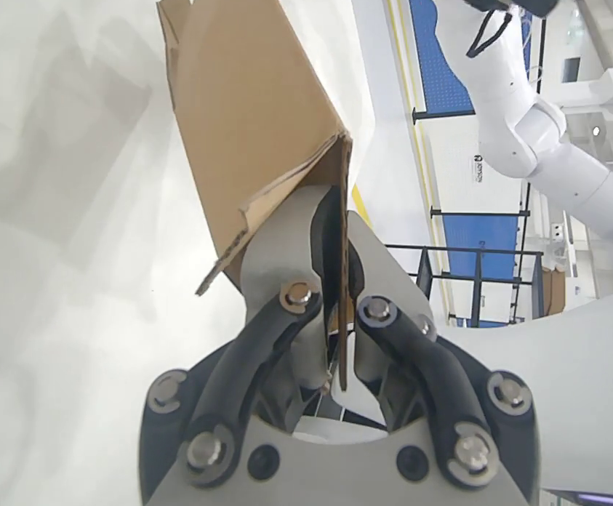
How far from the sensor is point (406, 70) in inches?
116.13

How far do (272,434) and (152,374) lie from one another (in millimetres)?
256

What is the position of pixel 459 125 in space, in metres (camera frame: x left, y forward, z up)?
(-1.500, 3.174, 1.245)

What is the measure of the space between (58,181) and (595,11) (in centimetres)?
702.7

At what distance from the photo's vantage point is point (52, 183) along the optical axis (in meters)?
0.209

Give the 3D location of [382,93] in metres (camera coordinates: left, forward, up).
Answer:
(-0.586, 2.550, 1.235)

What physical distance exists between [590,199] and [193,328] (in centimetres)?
55.8

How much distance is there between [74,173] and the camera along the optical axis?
0.721ft

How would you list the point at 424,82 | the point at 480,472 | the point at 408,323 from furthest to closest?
the point at 424,82 > the point at 408,323 > the point at 480,472

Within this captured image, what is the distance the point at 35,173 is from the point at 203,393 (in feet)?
0.646

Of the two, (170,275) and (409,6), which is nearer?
(170,275)

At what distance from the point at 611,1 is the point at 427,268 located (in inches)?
225.21

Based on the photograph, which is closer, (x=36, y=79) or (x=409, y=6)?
(x=36, y=79)

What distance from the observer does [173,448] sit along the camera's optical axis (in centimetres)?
7.0

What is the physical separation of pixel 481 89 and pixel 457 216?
362.5 cm

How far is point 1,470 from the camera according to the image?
0.199 metres

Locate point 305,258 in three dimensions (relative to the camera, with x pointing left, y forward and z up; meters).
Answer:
(0.000, 0.098, -0.001)

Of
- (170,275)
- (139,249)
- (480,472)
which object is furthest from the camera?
(170,275)

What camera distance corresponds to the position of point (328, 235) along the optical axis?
0.372 feet

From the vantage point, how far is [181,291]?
1.006 feet

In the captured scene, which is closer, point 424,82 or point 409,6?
point 409,6

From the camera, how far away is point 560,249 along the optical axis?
12.861 ft

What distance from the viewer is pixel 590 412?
35.9 centimetres
